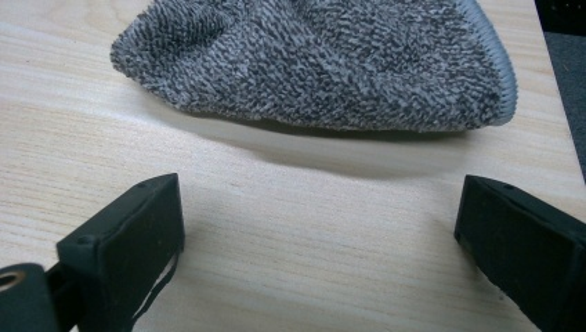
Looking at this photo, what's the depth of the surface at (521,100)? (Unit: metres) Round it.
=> roughly 0.12 m
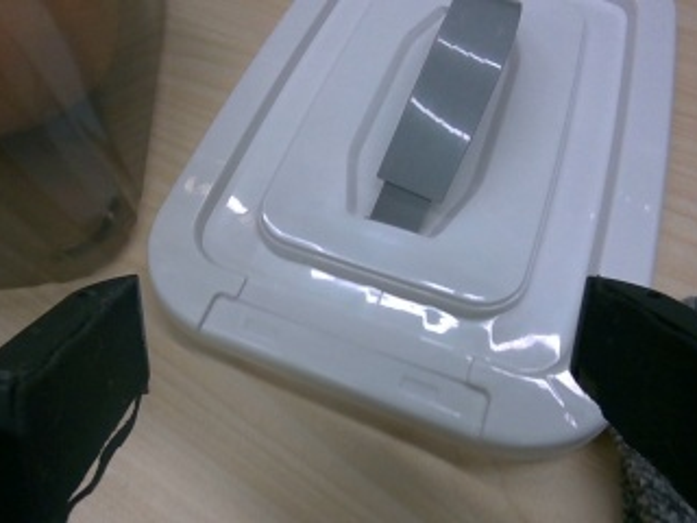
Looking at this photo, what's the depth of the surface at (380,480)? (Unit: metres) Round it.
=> roughly 0.15 m
